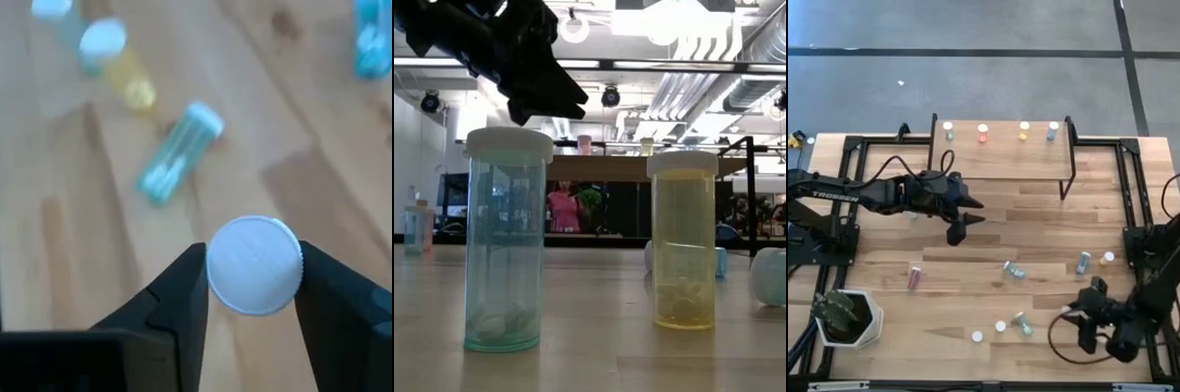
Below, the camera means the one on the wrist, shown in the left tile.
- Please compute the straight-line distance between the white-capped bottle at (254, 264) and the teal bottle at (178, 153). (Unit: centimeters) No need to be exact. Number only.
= 14
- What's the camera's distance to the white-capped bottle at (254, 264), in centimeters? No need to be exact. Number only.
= 9
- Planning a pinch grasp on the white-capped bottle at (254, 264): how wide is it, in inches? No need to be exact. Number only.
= 1
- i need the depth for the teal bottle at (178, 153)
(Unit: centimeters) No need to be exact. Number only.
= 22
